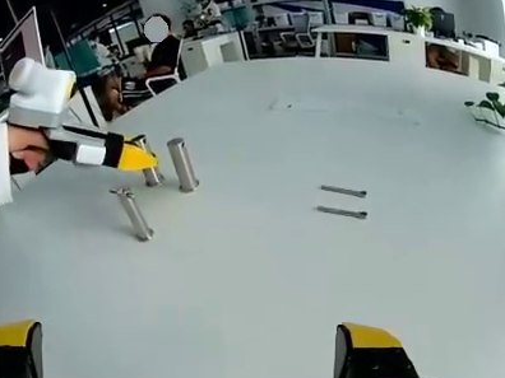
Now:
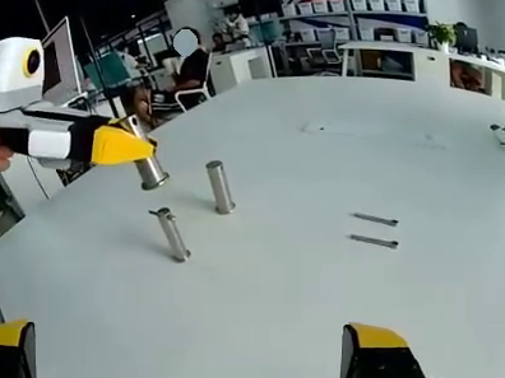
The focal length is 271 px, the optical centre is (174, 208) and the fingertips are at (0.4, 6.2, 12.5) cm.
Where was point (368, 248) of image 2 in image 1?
[336, 220]
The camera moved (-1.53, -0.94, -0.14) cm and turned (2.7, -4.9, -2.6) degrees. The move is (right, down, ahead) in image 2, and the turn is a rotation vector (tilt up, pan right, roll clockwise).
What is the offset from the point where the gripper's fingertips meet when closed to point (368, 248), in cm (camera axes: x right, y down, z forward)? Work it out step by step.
Match in image 1: (336, 220)
Lens distortion: too large to triangulate
Depth: about 21.1 cm
Right of the camera: about 18.7 cm
Down from the camera: about 3.8 cm
From the fingertips = (right, down, depth) - fingertips = (18.7, 3.8, 21.1) - (0.4, 6.2, 12.5) = (18.3, -2.4, 8.6) cm
If I closed now, would that point be between the fingertips? no
